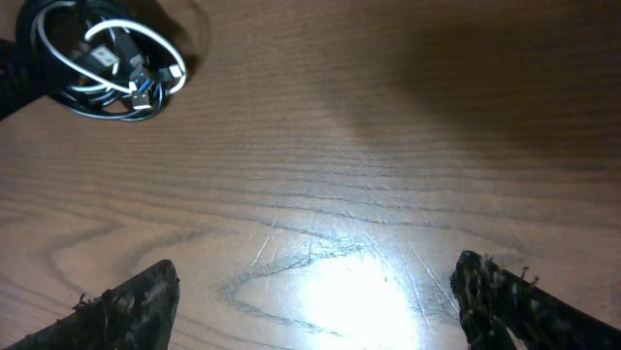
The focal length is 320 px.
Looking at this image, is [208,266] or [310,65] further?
[208,266]

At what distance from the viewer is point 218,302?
0.227m

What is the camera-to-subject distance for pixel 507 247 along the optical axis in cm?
16.3

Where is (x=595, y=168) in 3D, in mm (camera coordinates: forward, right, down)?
(148, 136, -2)

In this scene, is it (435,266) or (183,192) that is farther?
(183,192)

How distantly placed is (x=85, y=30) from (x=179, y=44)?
7.3 centimetres

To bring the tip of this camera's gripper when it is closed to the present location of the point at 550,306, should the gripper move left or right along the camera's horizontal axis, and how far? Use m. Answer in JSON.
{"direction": "right", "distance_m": 0.051}

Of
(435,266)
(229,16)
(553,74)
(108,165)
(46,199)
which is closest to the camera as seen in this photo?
(553,74)

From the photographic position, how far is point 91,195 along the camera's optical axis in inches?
10.09

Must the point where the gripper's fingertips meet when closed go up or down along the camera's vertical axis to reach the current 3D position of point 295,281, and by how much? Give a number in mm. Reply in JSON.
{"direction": "down", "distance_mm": 35}

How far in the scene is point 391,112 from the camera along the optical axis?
17.5cm

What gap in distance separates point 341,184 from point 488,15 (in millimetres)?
115

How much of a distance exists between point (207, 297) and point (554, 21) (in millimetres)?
263

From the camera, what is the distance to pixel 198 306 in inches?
9.20

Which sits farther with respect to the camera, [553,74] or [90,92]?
[90,92]

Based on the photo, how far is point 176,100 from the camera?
0.219 meters

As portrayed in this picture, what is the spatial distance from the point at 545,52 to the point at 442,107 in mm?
51

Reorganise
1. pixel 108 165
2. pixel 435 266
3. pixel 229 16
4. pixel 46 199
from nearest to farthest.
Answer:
pixel 435 266 → pixel 229 16 → pixel 108 165 → pixel 46 199

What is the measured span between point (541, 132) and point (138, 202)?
264 mm

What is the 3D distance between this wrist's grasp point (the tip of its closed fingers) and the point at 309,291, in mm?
116

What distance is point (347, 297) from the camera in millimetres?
195

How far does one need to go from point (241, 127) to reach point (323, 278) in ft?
0.361

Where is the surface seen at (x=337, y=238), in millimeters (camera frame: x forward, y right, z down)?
(193, 18, 40)

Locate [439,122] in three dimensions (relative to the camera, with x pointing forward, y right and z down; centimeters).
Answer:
(16.7, 7.0, -2.7)

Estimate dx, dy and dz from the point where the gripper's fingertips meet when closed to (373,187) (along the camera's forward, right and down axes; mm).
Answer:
(87, 38, -27)

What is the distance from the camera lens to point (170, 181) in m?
0.229

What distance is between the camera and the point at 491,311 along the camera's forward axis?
0.254 ft
